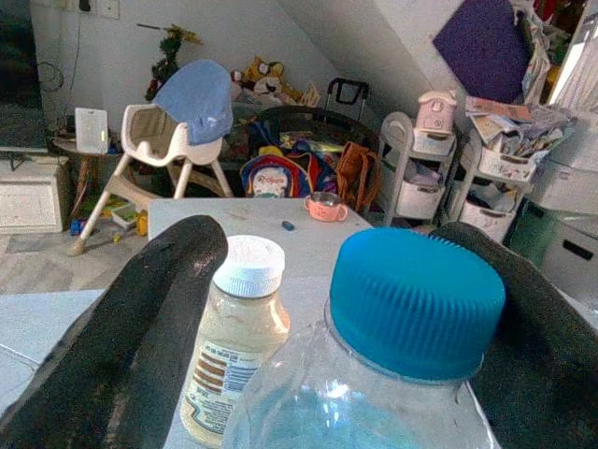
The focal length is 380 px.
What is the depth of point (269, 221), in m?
1.11
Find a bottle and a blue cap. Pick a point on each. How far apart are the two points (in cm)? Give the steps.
Bottle: pixel (375, 374), depth ≈ 7.0 cm
Blue cap: pixel (416, 301), depth ≈ 6.1 cm
Difference across the image ≈ 1.6 cm
Depth difference = 7.0 - 6.1 = 0.9 cm
Distance = sqrt(difference across the image^2 + depth difference^2) = sqrt(1.6^2 + 0.9^2) = 1.8 cm
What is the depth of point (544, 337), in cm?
6.4
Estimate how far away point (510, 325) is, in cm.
7.1
